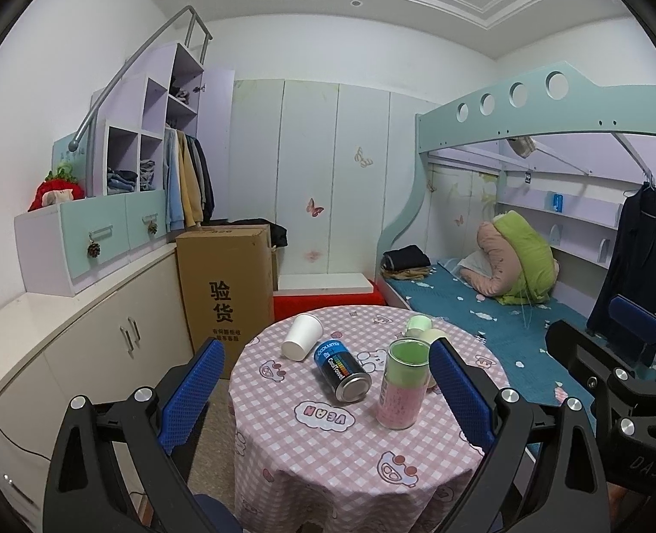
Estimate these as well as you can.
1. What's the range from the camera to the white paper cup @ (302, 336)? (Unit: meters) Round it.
Approximately 0.51 meters.
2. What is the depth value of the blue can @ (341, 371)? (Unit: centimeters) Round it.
Approximately 39 centimeters.
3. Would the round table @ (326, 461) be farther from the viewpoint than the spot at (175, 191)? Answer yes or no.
No.
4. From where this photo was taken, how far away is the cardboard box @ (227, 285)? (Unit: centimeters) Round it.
Approximately 118 centimeters.
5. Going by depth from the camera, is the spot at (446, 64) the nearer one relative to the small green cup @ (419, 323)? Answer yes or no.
No.
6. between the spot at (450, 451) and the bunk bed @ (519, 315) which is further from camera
The bunk bed @ (519, 315).
